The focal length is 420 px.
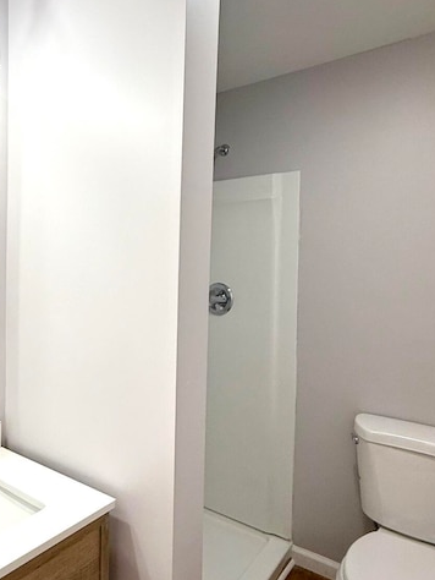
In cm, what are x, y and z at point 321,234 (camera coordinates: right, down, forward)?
(48, -27, 213)

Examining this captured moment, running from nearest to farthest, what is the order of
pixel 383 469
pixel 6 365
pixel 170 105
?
pixel 170 105, pixel 6 365, pixel 383 469

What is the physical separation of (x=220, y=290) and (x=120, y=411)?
1.41 meters

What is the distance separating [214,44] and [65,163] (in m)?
0.49

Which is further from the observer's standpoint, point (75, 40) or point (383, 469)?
point (383, 469)

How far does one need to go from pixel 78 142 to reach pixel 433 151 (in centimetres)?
149

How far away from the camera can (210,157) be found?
41.0 inches

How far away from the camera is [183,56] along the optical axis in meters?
0.91

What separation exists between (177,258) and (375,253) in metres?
1.32

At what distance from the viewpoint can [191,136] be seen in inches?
37.6

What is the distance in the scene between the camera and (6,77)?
48.2 inches

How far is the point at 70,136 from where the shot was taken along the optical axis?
1110 millimetres

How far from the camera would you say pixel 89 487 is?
108 cm

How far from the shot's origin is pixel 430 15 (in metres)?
1.76

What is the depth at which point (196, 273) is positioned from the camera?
3.28 feet

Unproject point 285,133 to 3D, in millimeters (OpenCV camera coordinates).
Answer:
(321, -788, 2189)

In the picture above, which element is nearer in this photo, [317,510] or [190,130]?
[190,130]

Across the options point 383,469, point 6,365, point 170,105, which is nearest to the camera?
point 170,105

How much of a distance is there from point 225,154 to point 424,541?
195 centimetres

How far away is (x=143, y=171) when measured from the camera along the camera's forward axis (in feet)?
3.21

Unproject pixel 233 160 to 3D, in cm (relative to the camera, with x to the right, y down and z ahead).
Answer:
(7, -71, 234)

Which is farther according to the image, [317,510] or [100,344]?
[317,510]

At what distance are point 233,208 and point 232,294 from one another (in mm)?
468
